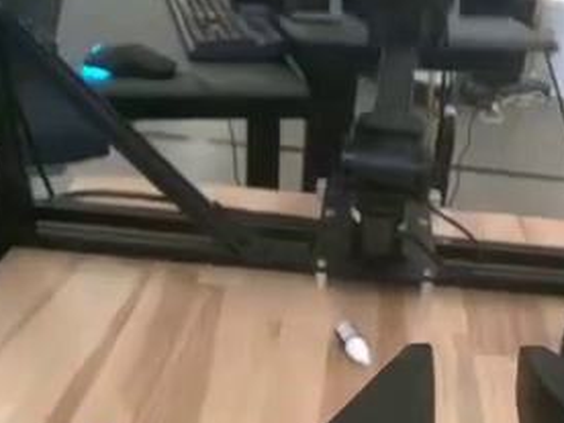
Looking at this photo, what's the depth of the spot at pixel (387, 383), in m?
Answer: About 0.088m
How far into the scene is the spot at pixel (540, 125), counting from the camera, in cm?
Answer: About 355.8cm
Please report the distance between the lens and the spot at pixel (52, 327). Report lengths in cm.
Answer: About 60.9cm
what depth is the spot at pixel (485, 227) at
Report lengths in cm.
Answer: About 76.5cm
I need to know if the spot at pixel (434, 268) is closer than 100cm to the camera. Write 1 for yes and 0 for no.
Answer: 1
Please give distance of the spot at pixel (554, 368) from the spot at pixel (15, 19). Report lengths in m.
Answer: About 0.610m
